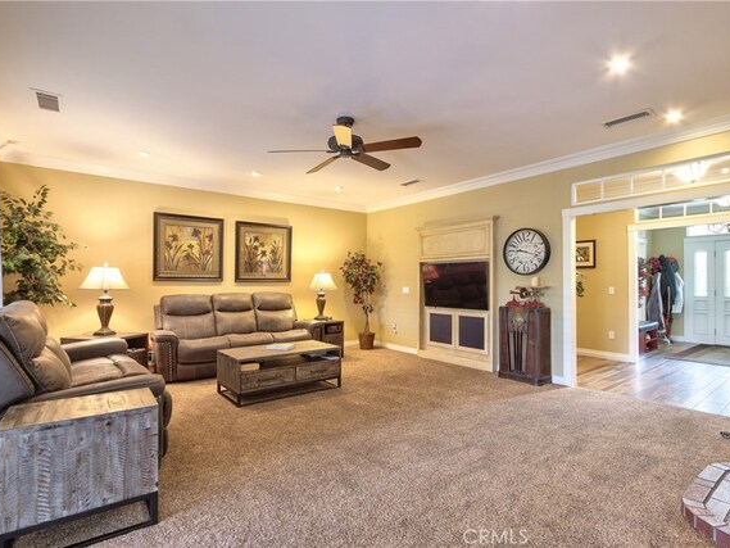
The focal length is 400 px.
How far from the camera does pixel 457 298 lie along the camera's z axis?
5.91 meters

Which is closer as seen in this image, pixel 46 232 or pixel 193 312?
pixel 46 232

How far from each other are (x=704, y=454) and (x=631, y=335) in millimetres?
3571

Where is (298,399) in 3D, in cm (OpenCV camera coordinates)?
(-67, 127, 404)

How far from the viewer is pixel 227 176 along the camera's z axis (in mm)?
5571

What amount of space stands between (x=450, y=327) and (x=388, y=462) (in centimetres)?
360

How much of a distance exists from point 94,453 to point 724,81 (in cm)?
460

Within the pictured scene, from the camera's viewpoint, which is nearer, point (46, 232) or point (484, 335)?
point (46, 232)

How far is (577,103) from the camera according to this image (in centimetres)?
319

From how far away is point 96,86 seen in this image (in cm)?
304

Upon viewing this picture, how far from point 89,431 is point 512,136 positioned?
4048 mm

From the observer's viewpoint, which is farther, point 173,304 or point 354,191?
point 354,191

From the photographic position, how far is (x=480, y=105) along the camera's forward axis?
3.26 metres

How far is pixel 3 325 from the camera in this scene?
2136 millimetres

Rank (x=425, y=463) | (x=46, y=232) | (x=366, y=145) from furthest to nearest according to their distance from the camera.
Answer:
(x=46, y=232) → (x=366, y=145) → (x=425, y=463)

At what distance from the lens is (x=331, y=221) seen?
7.22 metres

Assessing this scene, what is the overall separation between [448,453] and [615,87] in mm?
2959

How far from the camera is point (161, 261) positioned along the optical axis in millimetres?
5566

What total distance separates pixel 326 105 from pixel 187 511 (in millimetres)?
2950

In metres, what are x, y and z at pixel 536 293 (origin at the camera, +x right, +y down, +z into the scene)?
(2.17, 0.24, 4.94)

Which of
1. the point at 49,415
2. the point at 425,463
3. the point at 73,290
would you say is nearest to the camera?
the point at 49,415

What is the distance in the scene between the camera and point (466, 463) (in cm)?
263

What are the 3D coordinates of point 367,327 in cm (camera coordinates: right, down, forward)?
(5, 99, 727)
